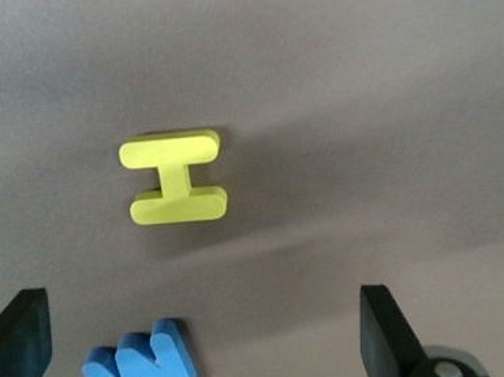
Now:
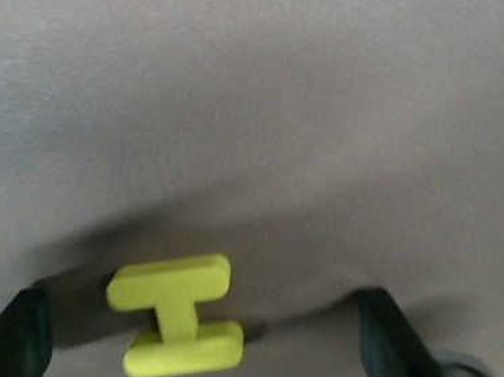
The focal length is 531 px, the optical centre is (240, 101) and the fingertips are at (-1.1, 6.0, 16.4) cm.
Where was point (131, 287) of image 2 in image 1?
[139, 149]
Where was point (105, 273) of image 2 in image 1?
[117, 142]
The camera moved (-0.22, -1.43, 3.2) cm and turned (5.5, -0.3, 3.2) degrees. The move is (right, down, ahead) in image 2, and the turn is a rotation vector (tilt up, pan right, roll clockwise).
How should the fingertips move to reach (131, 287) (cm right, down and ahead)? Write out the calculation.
In image 1: (139, 149)
Lens distortion: small
Without the rotation = (139, 149) rotated by (-5.5, 0.3, -3.2) degrees = (145, 206)
Shift in y = 206 - 287 = -81 px
Pixels from centre = 206 - 101 = 105 px
Depth = (focal length * move down - pixels from centre * move ahead) / shift = (531 * (-1.43) - 105 * 3.2) / (-81) = (-759.33 - 336) / (-81) = -1095.33 / (-81) = 13.5 cm
Right of the camera = (x - centre x) * depth / focal length = (131 - 240) * 13.5 / 531 = -2.8 cm
Down from the camera = (y - centre y) * depth / focal length = (287 - 101) * 13.5 / 531 = 4.7 cm
Offset = (right, down, depth) - fingertips = (-2.8, 4.7, 13.5) - (-1.1, 6.0, 16.4) = (-1.7, -1.3, -2.9) cm
If I closed now, would that point be between the fingertips? maybe
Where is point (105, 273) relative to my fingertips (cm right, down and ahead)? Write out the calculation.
In image 1: (117, 142)
Lens distortion: small
Without the rotation = (117, 142) rotated by (-5.5, 0.3, -3.2) degrees = (122, 201)
Shift in y = 201 - 273 = -72 px
Pixels from centre = 201 - 101 = 100 px
Depth = (focal length * move down - pixels from centre * move ahead) / shift = (531 * (-1.43) - 100 * 3.2) / (-72) = (-759.33 - 320) / (-72) = -1079.33 / (-72) = 15.0 cm
Right of the camera = (x - centre x) * depth / focal length = (105 - 240) * 15.0 / 531 = -3.8 cm
Down from the camera = (y - centre y) * depth / focal length = (273 - 101) * 15.0 / 531 = 4.9 cm
Offset = (right, down, depth) - fingertips = (-3.8, 4.9, 15.0) - (-1.1, 6.0, 16.4) = (-2.7, -1.1, -1.4) cm
If I closed now, would that point be between the fingertips? maybe
